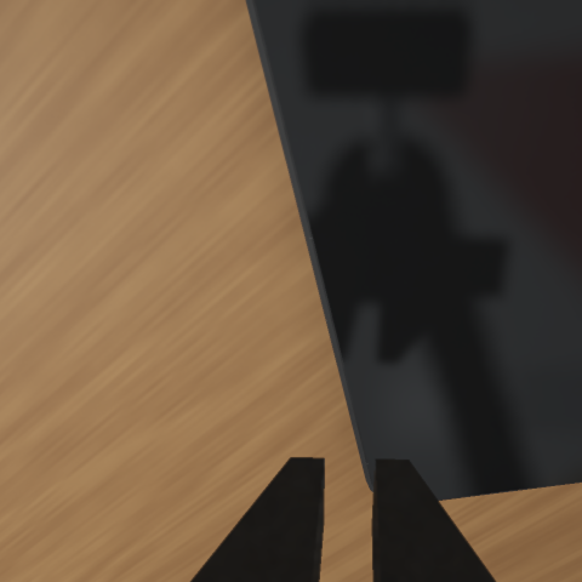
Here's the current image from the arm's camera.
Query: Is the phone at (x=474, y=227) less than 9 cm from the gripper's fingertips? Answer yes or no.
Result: yes
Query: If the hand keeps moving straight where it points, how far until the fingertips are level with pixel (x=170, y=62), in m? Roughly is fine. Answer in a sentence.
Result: Ignoring sideways offset, pixel (x=170, y=62) is ahead of the fingertips along the approach axis by 0.04 m.
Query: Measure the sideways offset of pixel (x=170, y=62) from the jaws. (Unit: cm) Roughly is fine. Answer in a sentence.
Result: Measured sideways from the fingers, the position of pixel (x=170, y=62) is 4 cm left.
